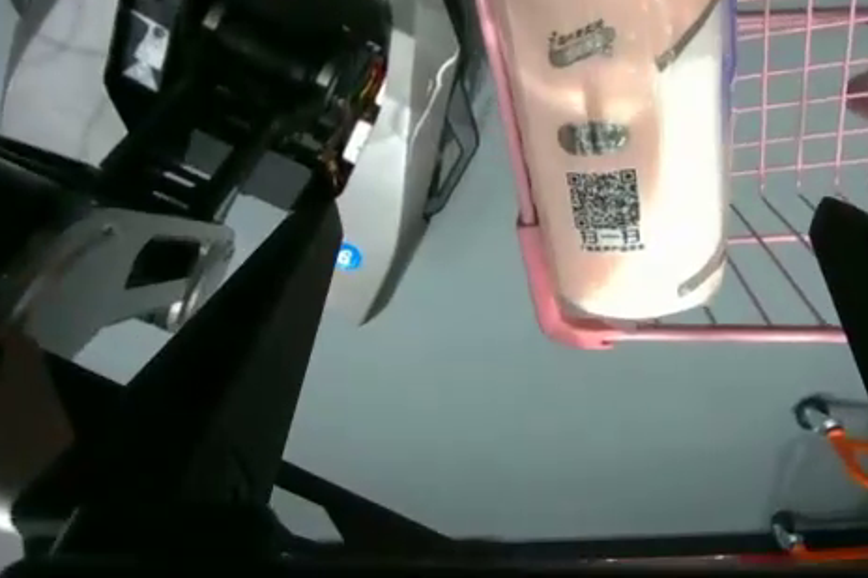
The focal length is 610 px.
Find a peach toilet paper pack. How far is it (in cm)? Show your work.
Pixel: (610, 92)
Opposite edges: (511, 113), (728, 109)
Size in pixels = √((728 − 511)² + (113 − 109)²) = 217 px
Real size ≈ 8.1 cm
Distance = focal length × real size / size in pixels = 610 × 8.1 / 217 = 22.8 cm
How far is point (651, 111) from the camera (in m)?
0.217
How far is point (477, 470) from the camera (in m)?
1.489
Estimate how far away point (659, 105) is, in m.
0.217
